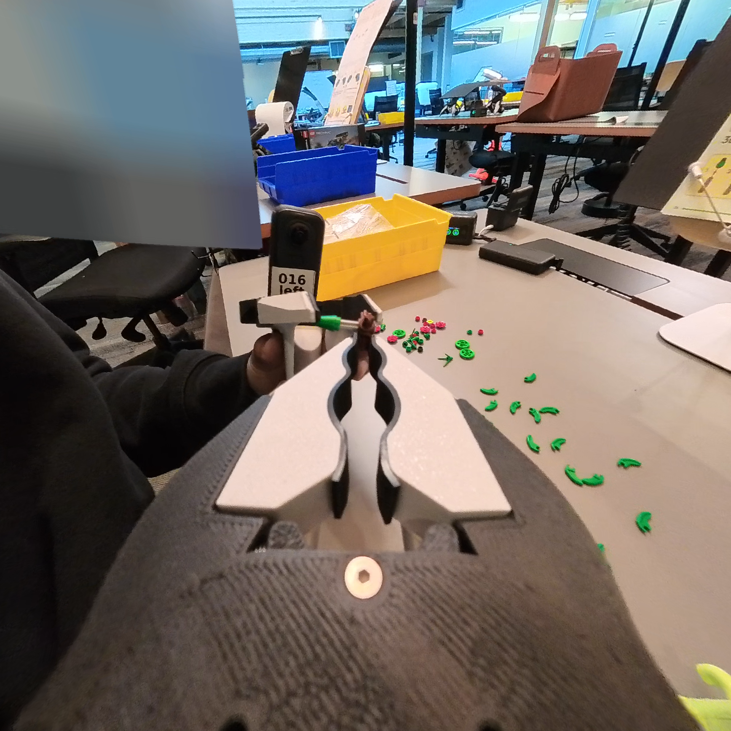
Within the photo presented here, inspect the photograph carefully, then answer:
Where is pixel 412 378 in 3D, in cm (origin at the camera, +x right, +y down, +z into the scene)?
(1.6, 0.4, 10.3)

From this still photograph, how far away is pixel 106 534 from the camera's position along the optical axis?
186mm

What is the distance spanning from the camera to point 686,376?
1.137ft

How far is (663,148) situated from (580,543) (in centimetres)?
50.9

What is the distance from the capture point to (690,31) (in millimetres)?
3702

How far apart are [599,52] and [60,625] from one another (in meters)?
2.920

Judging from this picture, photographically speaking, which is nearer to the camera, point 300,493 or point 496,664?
point 496,664

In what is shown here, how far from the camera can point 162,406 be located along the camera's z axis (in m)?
0.296

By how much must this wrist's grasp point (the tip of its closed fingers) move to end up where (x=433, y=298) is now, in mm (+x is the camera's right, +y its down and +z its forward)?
(116, -99, 370)

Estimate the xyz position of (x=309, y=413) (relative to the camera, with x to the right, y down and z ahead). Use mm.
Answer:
(-16, 14, 88)

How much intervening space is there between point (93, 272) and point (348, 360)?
4.559 feet

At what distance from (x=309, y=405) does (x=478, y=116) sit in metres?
2.833

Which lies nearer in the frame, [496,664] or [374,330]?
[496,664]

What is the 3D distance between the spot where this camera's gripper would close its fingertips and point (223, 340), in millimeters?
673

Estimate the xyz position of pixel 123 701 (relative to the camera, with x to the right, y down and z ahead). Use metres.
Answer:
(-0.030, 0.042, 0.038)

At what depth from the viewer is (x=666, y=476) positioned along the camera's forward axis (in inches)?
10.35

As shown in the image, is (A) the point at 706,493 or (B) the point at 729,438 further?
(B) the point at 729,438

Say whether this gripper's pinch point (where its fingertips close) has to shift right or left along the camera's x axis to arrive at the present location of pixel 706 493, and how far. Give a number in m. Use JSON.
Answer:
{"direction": "right", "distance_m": 0.278}

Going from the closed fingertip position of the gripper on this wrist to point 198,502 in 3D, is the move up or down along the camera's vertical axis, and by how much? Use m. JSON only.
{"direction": "down", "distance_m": 0.043}

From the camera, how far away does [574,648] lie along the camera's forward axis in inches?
1.68

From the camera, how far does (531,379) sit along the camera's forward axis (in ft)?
1.170

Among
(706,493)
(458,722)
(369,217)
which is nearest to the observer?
(458,722)

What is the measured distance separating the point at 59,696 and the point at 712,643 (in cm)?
31.2

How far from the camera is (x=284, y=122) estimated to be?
1.983 meters

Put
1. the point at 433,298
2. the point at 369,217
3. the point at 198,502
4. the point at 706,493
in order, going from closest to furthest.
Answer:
the point at 198,502, the point at 706,493, the point at 433,298, the point at 369,217

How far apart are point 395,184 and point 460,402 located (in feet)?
3.354

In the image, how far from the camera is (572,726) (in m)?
0.037
